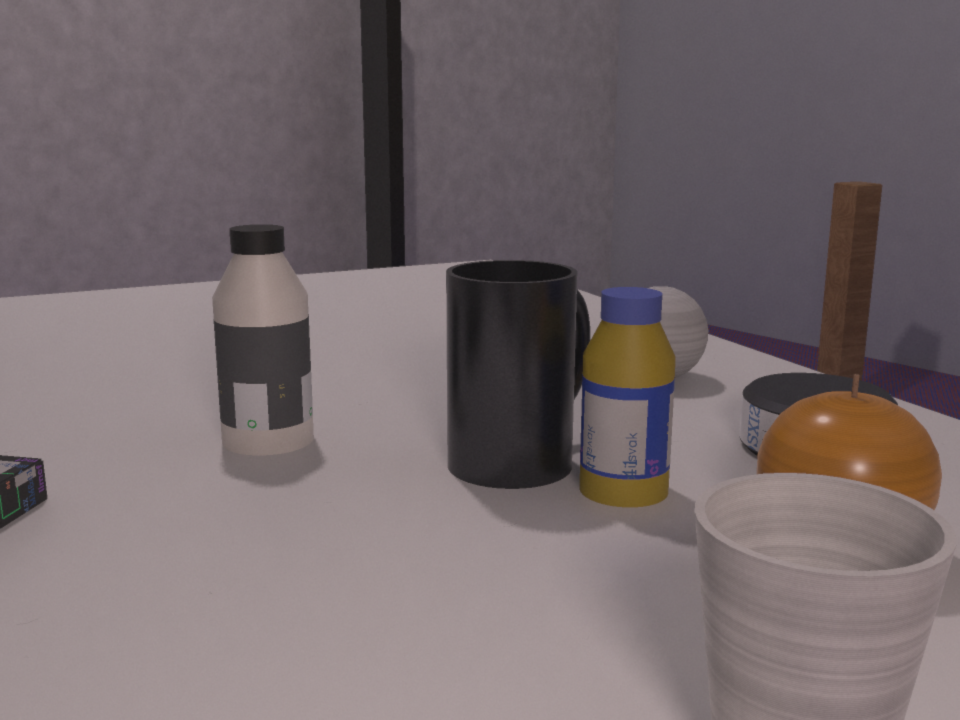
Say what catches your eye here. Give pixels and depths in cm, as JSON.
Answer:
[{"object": "mug", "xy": [513, 371], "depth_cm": 51.7}]

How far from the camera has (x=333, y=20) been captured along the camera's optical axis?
3496mm

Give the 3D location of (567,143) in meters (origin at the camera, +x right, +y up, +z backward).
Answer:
(0.376, 0.929, -4.381)

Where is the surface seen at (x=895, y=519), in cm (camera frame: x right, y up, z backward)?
(12.7, -4.9, -31.1)

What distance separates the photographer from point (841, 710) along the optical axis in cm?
27.7

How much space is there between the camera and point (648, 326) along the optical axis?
497 mm

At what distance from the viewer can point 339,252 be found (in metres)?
3.700

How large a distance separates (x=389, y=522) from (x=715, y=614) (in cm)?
22.9

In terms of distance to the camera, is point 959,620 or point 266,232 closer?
point 959,620

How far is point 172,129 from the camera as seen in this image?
3.187 m

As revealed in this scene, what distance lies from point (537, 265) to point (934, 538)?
308 mm

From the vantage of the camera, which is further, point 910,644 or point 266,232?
point 266,232

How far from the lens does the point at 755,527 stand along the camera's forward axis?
327 millimetres

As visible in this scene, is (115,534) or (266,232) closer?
(115,534)

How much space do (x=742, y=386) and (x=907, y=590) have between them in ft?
1.503

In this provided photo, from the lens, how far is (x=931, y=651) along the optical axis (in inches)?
15.02

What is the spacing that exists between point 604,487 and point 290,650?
19.2 centimetres

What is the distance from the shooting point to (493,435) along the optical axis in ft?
1.730
